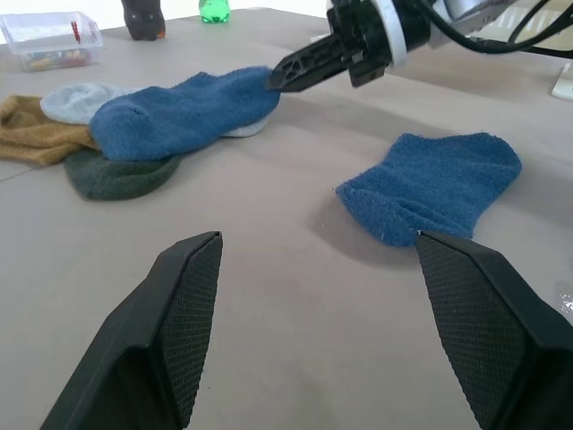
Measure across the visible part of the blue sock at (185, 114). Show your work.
Physical span ≈ 15.7 cm
Edges: (95, 140), (273, 90)
Span in the image = √((273 - 95)² + (140 - 90)²) = 185 px
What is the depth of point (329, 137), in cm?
31.1
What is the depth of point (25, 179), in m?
0.252
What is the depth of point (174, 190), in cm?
24.5
